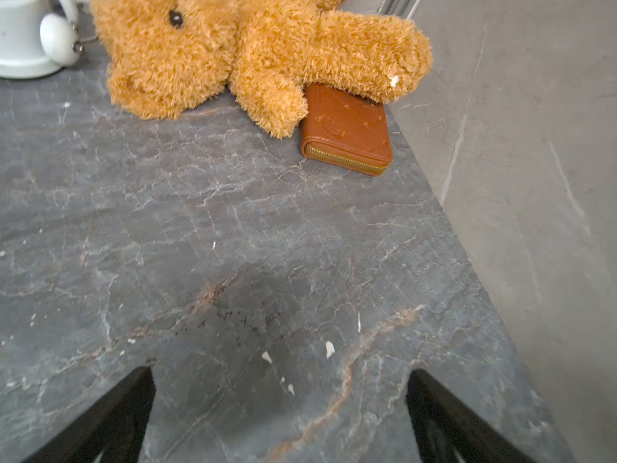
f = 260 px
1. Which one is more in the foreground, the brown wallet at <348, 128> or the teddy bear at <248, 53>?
The teddy bear
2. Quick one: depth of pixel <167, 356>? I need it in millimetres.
154 millimetres
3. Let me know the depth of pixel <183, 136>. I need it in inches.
9 inches
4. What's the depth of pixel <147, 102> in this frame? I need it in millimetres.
219 millimetres
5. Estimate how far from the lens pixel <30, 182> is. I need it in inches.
7 inches
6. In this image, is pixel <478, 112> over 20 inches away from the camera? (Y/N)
N
